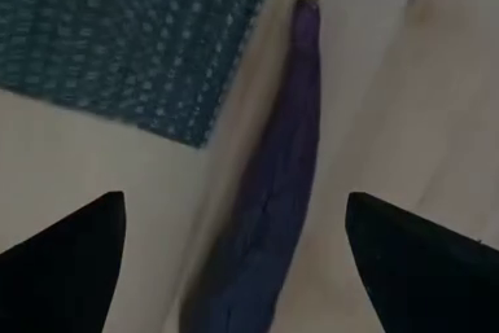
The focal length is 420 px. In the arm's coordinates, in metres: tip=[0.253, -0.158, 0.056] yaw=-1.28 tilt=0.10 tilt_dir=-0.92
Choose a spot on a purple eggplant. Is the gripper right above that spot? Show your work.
Purple eggplant: pixel (278, 214)
Going straight down, the gripper lands at: (211, 134)
Offset right in the image ≈ 0.026 m
Offset up in the image ≈ -0.032 m
Image right, in the arm's axes = (cos(yaw), sin(yaw)) = (cos(-1.28), sin(-1.28)) = (0.287, -0.958)
Image up, in the arm's axes = (-sin(yaw), cos(yaw)) = (0.958, 0.287)
Move = offset right × image right + offset up × image up = 0.026 × (0.287, -0.958) + (-0.032) × (0.958, 0.287) = (-0.023, -0.034) m
Goal = tip + move = (0.253, -0.158) + (-0.023, -0.034) = (0.230, -0.192) m
Length of the move = √((-0.023)² + (-0.034)²) = 0.041 m
Lined up (within 0.02 m)? 0.041 ≥ 0.02, so no
